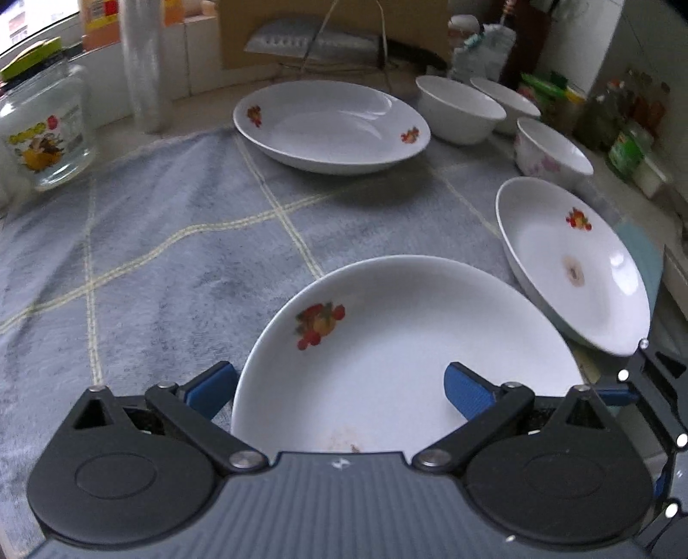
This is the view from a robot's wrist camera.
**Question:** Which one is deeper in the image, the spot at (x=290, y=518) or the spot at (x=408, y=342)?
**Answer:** The spot at (x=408, y=342)

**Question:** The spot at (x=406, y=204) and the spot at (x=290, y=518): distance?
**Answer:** 24 cm

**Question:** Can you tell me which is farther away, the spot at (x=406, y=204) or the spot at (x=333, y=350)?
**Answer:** The spot at (x=406, y=204)

